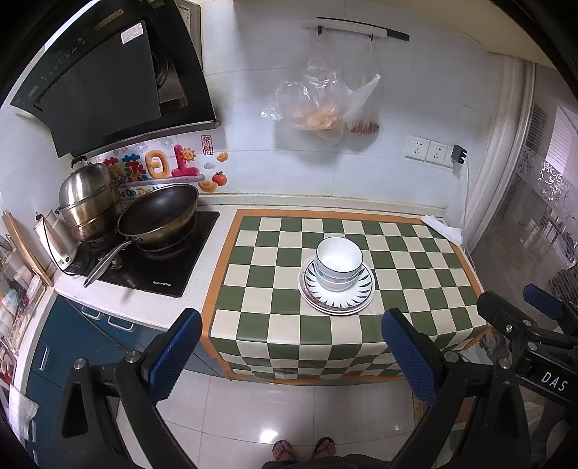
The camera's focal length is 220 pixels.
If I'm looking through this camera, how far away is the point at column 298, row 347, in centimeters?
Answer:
The point at column 298, row 347 sits about 49.5 centimeters away.
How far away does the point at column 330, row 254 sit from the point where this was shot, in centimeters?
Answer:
Close to 54.9 centimeters.
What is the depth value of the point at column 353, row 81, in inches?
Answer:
About 19.8 inches.
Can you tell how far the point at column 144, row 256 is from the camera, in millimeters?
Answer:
681 millimeters or so.
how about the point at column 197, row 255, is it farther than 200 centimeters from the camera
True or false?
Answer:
false
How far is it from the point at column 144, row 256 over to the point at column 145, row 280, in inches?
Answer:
It's about 4.6 inches.
